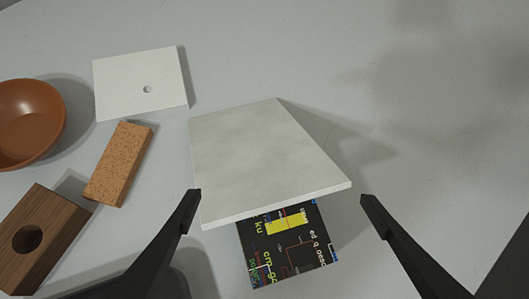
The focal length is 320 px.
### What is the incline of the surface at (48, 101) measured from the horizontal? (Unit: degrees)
roughly 49 deg

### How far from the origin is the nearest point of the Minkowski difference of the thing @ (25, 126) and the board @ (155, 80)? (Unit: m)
roughly 0.031 meters

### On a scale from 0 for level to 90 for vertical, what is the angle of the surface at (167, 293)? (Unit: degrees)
roughly 0 deg

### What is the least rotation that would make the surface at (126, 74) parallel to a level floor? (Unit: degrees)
roughly 0 deg

